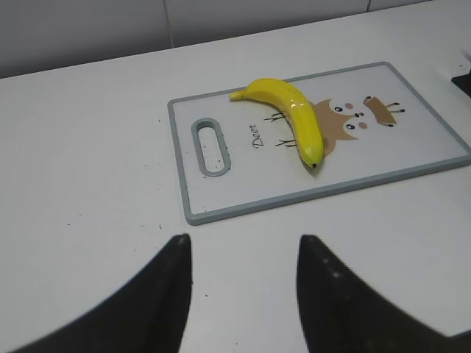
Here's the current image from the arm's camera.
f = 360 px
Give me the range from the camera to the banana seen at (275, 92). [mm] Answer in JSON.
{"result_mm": 498}

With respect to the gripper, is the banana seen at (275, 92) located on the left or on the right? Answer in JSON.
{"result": "right"}

